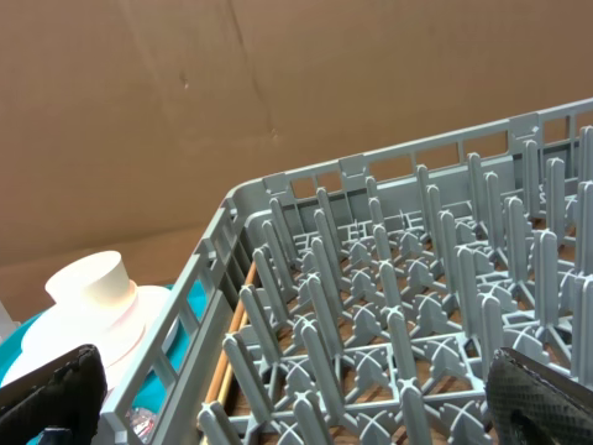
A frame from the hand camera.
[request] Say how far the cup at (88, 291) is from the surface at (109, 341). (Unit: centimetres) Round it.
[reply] ~5 centimetres
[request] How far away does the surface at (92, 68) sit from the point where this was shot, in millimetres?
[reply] ~574 millimetres
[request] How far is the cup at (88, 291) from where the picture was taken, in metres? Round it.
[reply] ~0.38 metres
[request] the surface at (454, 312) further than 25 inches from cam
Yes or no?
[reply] no
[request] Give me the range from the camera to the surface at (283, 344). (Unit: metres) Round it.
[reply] ~0.36 metres
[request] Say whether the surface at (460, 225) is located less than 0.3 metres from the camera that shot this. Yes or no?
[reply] no
